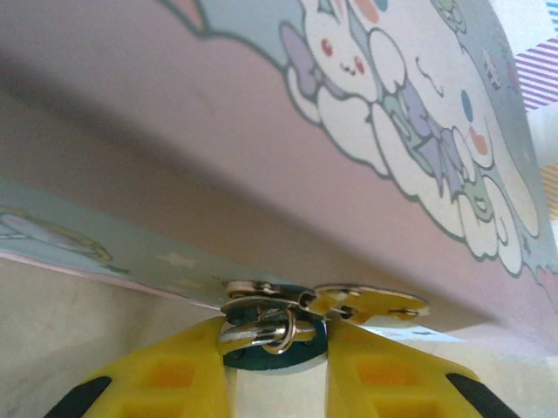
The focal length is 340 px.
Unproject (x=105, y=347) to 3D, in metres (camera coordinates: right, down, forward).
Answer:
(-0.042, 0.035, 0.085)

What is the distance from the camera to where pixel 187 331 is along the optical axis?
8.2cm

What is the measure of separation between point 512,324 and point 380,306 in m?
0.029

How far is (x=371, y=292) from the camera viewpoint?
6.1cm

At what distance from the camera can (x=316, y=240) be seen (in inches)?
1.85

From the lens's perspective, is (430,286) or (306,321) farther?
(306,321)

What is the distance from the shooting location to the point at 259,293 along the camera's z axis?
0.071 metres

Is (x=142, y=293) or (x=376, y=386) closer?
(x=376, y=386)

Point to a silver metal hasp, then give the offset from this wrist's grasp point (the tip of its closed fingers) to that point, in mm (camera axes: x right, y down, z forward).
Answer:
(261, 309), offset (-3, -13, -18)

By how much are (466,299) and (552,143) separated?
23.96 inches

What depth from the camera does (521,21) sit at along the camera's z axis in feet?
1.640

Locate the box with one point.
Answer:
(392,113)

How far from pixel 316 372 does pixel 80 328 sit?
0.086m

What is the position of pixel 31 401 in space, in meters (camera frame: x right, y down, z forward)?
(-0.052, 0.041, 0.073)

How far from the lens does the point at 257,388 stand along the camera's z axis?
0.366ft

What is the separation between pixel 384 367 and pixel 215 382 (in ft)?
0.114

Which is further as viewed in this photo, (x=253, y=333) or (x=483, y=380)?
(x=483, y=380)

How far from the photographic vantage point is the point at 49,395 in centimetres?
7.6

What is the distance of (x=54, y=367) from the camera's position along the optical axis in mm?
77
